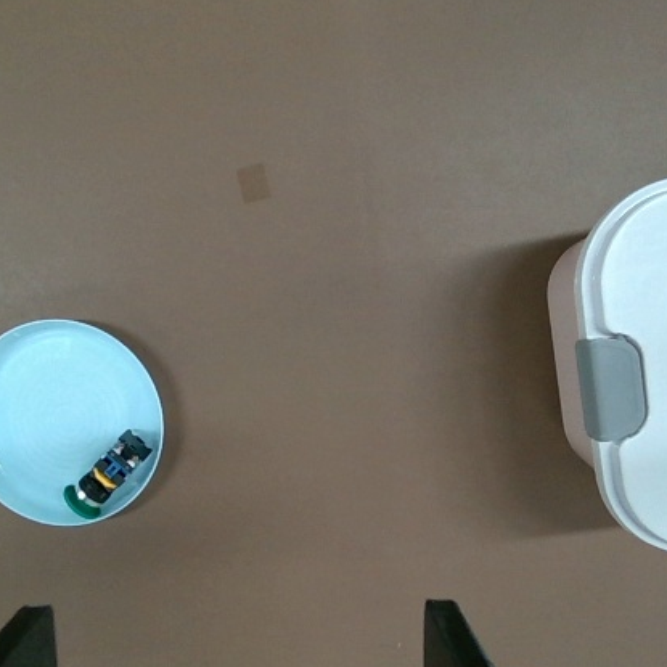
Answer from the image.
sideways and up-down TCP shift to the pale blue plate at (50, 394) (centimeters; use signs: + is right and up)	(-19.9, +1.3)
the pale blue plate along-axis offset from the jaw tips (centimeters)	39.6
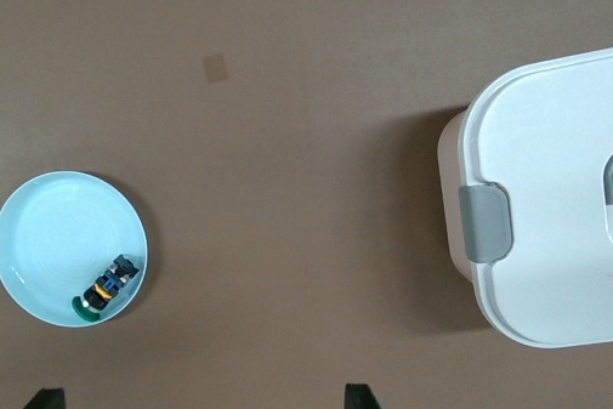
sideways and up-down TCP shift to the pale blue plate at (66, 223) (centimeters; use signs: + is right and up)	(-19.4, +1.9)
the pale blue plate along-axis offset from the jaw tips (centimeters)	39.6
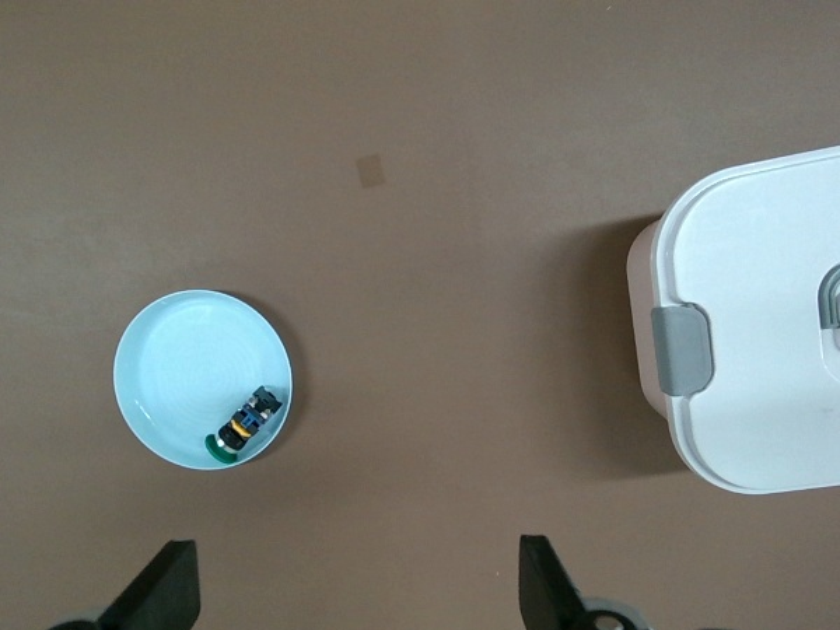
sideways and up-down TCP shift to the pale blue plate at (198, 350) (centimeters; count right and up as positive)	(-19.4, +1.9)
the pale blue plate along-axis offset from the jaw tips (centimeters)	39.6
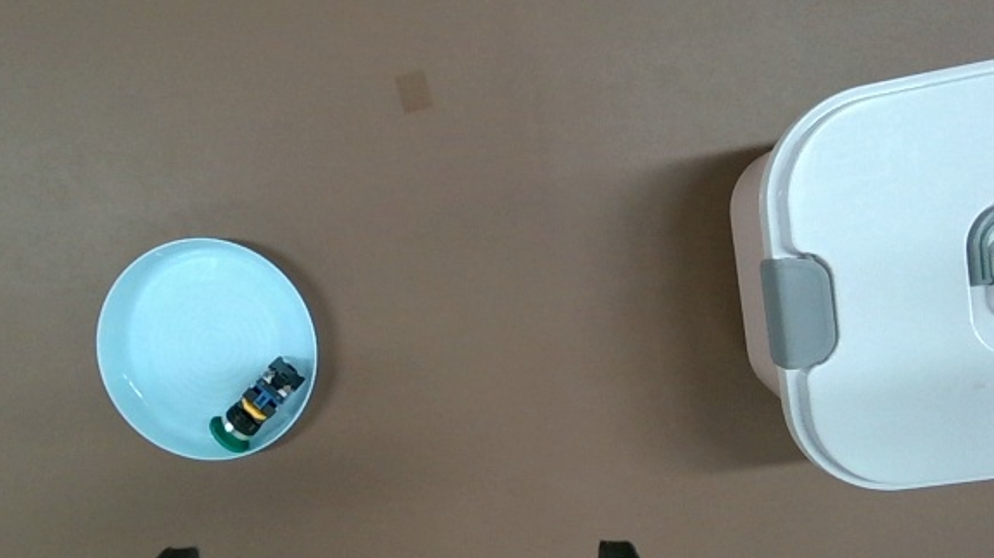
sideways and up-down TCP shift to the pale blue plate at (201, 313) (centimeters; positive means right and up)	(-19.4, +1.9)
the pale blue plate along-axis offset from the jaw tips (centimeters)	39.5
